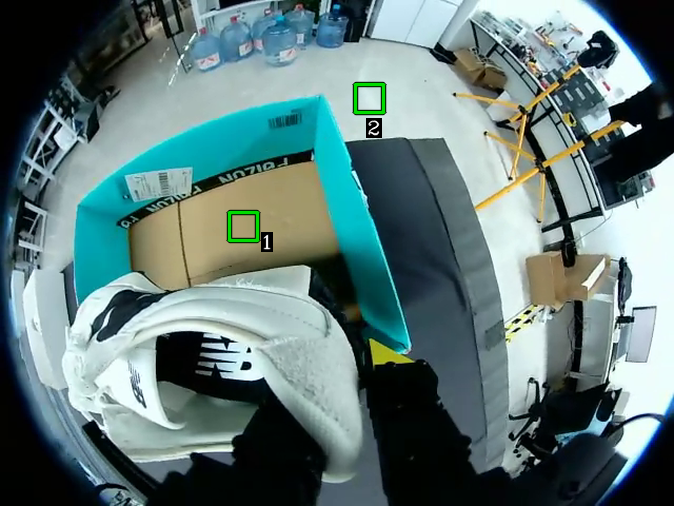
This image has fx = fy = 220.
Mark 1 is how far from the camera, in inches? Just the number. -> 12.1
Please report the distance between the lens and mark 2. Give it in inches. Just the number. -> 52.5
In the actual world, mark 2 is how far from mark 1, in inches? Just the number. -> 61.6
